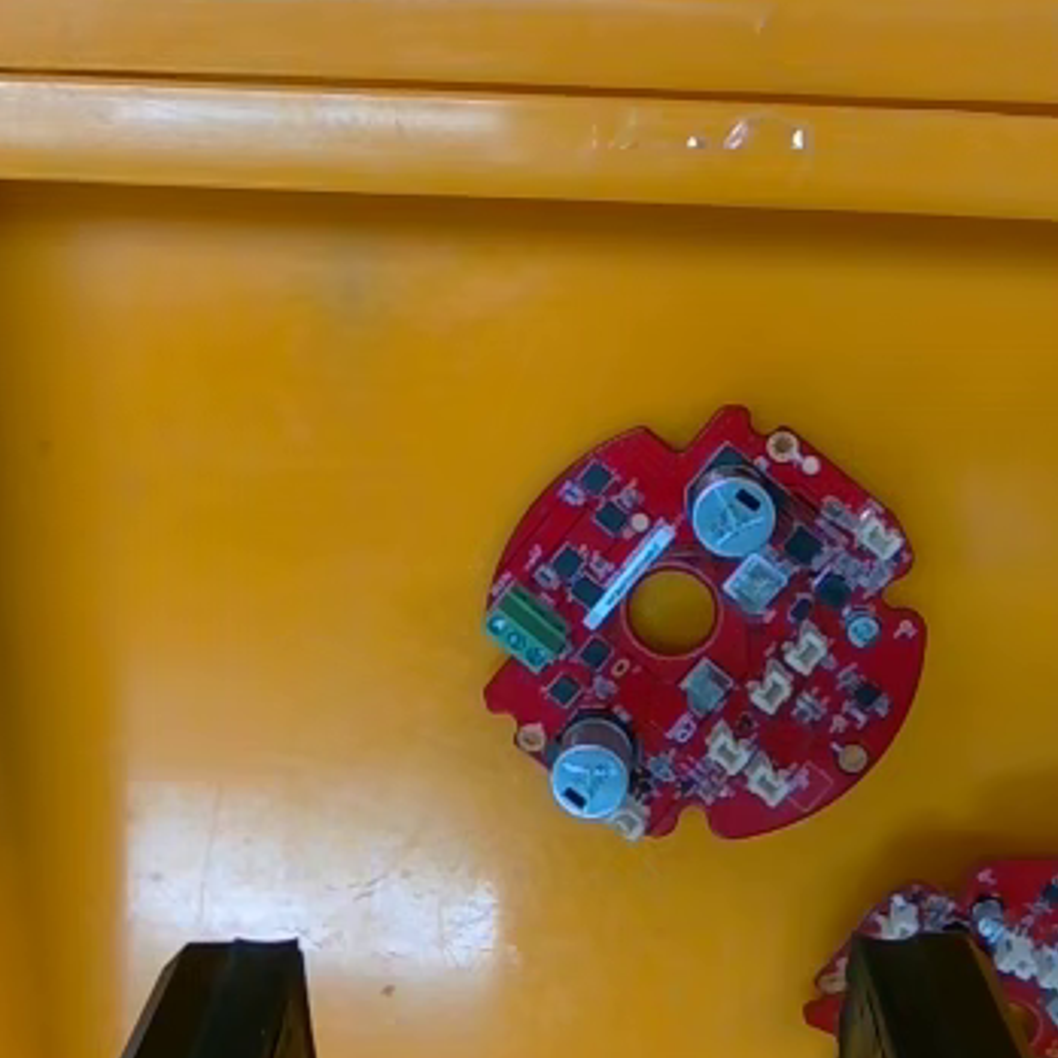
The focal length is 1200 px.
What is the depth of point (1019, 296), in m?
0.246
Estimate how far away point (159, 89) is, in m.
0.171
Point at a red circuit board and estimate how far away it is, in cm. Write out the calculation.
Location: (828, 557)
Edges: (542, 500), (874, 761)
Size in the image = sqrt((874 - 542)^2 + (761 - 500)^2) = 422 px
Actual size ≈ 9.1 cm
Depth = focal length * actual size / size in the image = 1200 * 9.1 / 422 = 25.9 cm
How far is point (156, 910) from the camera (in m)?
0.279
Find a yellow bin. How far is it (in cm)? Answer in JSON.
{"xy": [302, 47], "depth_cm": 17.0}
